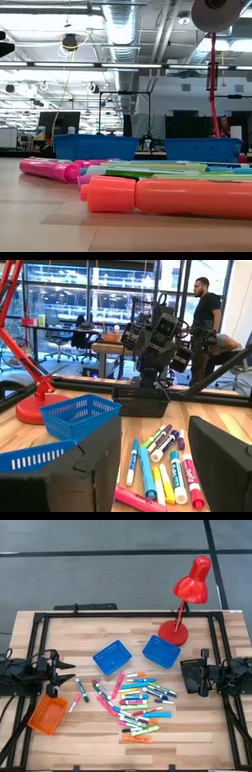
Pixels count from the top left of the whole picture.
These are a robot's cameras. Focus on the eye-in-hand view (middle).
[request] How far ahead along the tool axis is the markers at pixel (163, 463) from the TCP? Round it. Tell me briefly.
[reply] About 25 cm along the axis.
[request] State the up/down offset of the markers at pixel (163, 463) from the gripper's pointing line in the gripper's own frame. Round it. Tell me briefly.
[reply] That's 22 cm down, gripper frame.
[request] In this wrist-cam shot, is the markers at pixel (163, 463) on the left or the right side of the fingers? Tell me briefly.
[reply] For the markers at pixel (163, 463), it's right.
